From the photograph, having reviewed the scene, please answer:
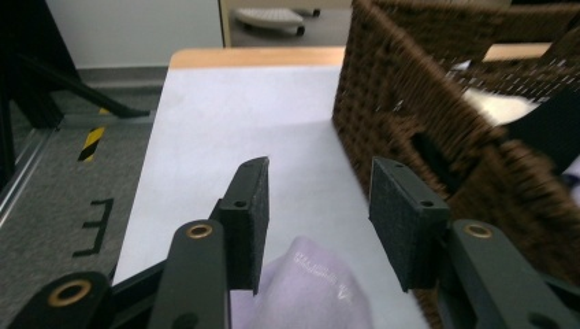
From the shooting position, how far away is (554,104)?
0.959 feet

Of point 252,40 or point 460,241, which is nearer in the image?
point 460,241

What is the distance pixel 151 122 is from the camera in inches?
48.80

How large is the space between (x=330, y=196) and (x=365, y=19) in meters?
0.139

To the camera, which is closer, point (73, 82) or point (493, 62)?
point (493, 62)

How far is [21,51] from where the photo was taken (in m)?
1.024

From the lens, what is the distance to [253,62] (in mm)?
420

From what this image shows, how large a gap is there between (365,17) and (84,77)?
1559mm

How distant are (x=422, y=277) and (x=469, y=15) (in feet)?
0.901

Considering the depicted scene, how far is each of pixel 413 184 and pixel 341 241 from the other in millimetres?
146

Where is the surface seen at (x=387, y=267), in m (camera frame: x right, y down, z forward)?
(0.069, 0.073, 0.209)

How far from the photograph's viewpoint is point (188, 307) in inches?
1.91

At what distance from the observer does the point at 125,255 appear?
0.682ft

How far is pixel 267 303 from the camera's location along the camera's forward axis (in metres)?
0.190

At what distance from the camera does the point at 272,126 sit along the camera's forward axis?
309 millimetres

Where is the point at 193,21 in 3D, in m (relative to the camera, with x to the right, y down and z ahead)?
(-0.422, -0.623, 1.285)

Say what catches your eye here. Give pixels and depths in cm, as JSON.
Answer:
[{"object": "basket wall", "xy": [438, 117], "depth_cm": 15.3}, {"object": "sock", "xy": [308, 291], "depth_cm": 19.6}]

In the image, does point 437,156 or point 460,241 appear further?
point 437,156
